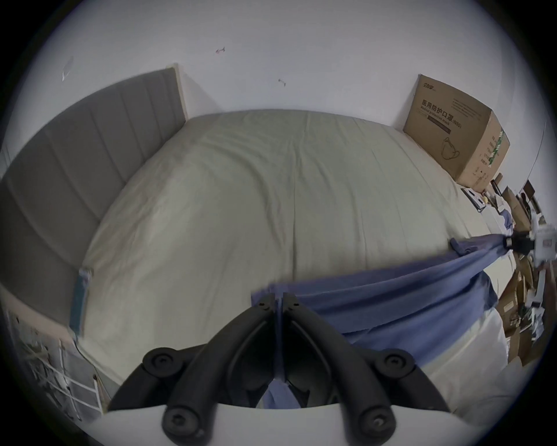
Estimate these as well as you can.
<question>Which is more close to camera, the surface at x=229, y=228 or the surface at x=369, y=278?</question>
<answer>surface at x=369, y=278</answer>
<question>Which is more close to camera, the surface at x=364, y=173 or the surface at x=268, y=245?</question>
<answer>surface at x=268, y=245</answer>
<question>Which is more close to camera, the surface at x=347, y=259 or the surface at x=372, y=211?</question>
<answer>surface at x=347, y=259</answer>
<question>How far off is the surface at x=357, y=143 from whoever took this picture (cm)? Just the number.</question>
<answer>55.9</answer>
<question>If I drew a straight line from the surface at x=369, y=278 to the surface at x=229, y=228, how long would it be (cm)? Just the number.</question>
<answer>25.4</answer>
